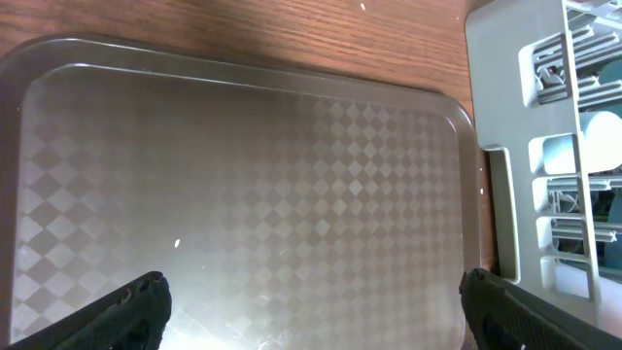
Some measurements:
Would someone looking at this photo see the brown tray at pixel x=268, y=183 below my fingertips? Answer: nope
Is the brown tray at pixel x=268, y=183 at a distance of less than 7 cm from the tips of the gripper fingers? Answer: nope
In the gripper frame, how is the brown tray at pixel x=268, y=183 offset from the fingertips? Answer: left 3.7 cm, down 4.9 cm, forward 16.2 cm
